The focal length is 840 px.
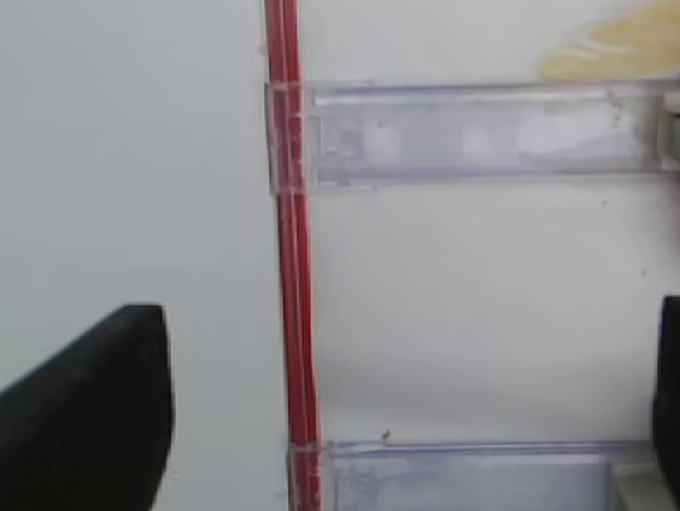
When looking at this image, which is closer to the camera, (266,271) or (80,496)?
(80,496)

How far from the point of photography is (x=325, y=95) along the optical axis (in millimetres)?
289

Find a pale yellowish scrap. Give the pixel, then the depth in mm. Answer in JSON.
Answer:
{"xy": [639, 54], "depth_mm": 273}

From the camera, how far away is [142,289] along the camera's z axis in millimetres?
318

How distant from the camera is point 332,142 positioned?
11.56 inches

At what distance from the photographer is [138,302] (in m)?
0.32

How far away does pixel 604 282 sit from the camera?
0.30 metres

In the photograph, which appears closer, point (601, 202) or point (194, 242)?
point (601, 202)

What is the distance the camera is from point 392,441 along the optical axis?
328 millimetres

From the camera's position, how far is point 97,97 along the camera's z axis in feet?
0.98

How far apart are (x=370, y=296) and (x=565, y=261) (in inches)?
2.80

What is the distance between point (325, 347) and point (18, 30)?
6.06 inches

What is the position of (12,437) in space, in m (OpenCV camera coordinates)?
(-0.031, 0.017, 0.086)

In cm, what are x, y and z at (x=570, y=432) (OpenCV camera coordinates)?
(8.6, 6.6, 31.9)

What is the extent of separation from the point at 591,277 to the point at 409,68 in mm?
99

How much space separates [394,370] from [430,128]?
0.300 feet

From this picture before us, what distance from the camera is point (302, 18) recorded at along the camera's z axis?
11.08 inches
